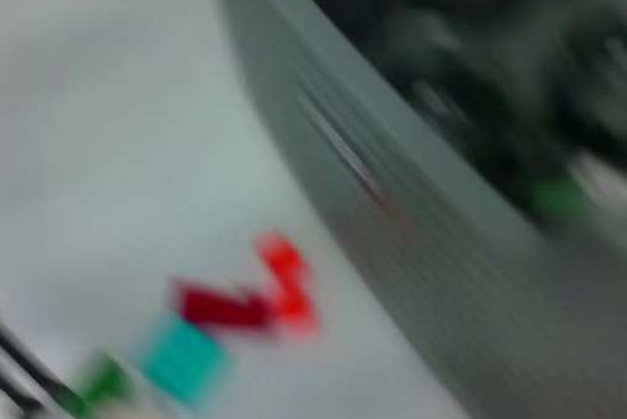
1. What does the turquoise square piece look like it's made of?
Probably plastic, though it's blurry.
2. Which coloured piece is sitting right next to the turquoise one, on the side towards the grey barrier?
The dark red piece.
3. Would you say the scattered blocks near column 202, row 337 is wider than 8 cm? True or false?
false
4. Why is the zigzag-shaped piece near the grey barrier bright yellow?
It's bright red, not yellow.
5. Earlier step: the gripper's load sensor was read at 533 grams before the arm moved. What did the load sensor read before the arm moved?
It read 533 grams.
